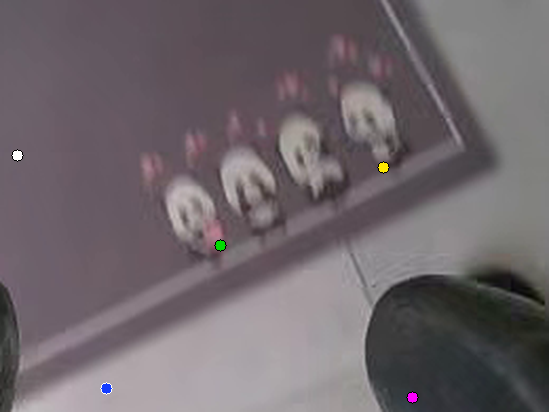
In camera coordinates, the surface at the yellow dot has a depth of 25.8 inches.
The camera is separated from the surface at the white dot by 26.9 inches.
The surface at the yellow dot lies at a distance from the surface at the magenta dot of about 22.3 inches.
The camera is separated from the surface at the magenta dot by 3.7 inches.
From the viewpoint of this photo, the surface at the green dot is 26.3 inches away.
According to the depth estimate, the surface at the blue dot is 26.6 inches from the camera.
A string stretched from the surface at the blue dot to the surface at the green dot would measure 5.9 inches.
